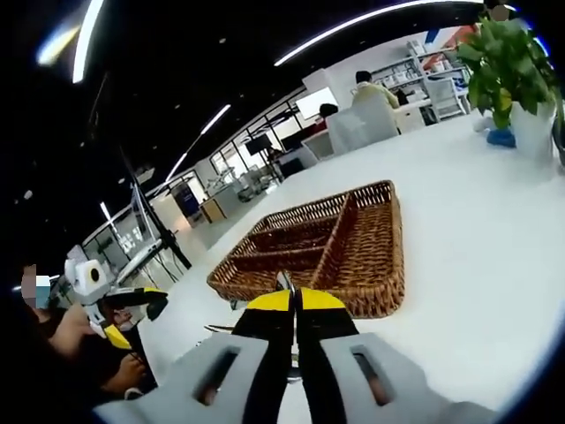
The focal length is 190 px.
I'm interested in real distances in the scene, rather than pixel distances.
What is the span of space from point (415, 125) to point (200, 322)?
2.93 meters

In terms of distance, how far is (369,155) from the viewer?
75.4cm

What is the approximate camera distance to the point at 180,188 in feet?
16.48

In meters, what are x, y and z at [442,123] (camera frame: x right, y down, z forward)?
(0.771, -0.430, 0.660)

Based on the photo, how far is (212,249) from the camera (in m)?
0.68

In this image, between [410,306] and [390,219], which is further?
[390,219]

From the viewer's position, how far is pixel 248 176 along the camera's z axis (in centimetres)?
519.2

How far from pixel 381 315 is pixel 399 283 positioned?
0.04 metres

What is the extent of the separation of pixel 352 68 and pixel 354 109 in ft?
13.30

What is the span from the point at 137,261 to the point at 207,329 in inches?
19.07

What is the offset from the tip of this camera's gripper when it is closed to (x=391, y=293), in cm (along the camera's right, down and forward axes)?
(8.5, 3.0, 2.3)

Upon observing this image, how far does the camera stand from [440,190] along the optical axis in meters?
0.29

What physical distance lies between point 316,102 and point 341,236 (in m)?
2.94

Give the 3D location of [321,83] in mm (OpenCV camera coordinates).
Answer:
(748, -3224, 4101)

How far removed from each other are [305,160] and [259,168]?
1.73 metres

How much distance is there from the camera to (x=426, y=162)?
1.371 ft

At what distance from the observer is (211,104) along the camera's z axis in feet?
11.17

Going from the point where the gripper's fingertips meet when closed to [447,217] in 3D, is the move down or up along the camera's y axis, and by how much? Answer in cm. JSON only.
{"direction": "up", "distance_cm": 3.7}

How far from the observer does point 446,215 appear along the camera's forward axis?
0.773 ft

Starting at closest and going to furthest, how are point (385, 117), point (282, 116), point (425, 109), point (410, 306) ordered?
point (410, 306)
point (385, 117)
point (425, 109)
point (282, 116)

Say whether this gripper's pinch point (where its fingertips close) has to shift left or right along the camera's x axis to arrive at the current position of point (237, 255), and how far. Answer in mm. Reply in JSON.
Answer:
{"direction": "left", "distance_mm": 130}

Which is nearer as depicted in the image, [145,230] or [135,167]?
[145,230]

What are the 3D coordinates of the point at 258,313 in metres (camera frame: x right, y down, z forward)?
(-0.018, 0.055, 0.083)

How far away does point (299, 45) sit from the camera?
256.7cm

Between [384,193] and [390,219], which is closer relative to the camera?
[390,219]

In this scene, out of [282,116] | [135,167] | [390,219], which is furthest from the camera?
[282,116]

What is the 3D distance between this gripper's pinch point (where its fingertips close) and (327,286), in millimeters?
112
